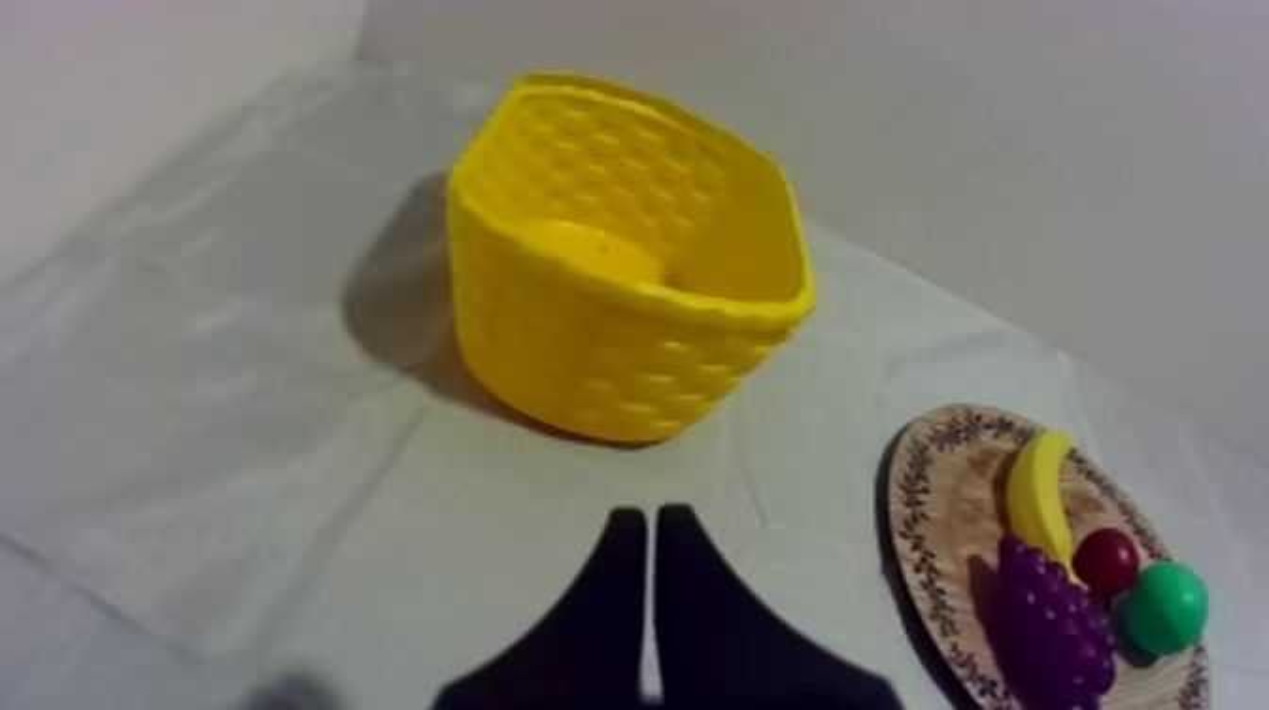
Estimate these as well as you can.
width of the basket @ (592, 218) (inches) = 6.7
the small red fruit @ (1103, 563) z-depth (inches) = 15.5
